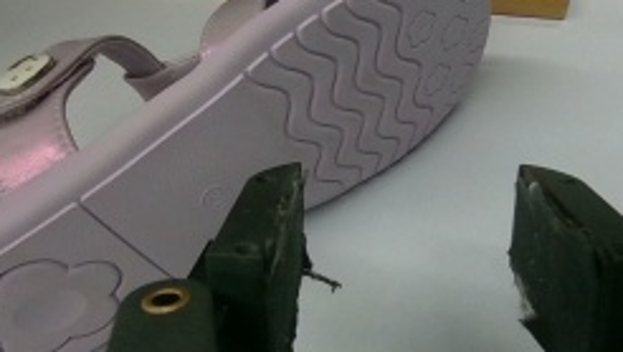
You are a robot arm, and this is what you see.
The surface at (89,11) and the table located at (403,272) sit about 24 centimetres from each other.
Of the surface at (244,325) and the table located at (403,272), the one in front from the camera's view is the surface at (244,325).
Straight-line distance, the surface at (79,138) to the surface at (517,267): 19 centimetres.
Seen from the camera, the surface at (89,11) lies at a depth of 30 centimetres.
